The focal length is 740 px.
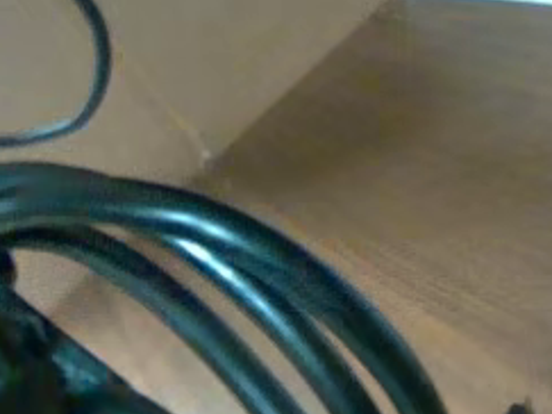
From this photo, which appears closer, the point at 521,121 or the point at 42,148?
the point at 521,121

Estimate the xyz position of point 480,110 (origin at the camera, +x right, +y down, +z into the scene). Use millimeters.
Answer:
(236, -111, 823)

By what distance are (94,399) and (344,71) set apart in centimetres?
94.2

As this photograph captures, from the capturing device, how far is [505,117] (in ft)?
2.581

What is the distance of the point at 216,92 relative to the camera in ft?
3.461

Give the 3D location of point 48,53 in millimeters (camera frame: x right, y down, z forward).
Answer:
(-275, -191, 936)

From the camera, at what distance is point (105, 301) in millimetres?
990

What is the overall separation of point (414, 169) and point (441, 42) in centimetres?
24.5

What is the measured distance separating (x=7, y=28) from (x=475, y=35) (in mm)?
580

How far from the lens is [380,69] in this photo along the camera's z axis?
1009mm

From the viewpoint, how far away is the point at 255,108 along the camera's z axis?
108.9 cm

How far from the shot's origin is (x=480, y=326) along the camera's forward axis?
2.046ft

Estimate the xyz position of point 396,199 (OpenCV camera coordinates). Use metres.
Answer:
(0.133, -0.009, 0.800)

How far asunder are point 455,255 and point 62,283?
580 millimetres

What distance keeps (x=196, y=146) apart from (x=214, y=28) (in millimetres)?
169

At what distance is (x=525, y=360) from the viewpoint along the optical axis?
57.5 centimetres

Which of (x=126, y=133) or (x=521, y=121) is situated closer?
(x=521, y=121)

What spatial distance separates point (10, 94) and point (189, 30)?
0.784ft

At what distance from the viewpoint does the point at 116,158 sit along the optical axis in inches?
40.18

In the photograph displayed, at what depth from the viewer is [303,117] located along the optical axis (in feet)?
3.396
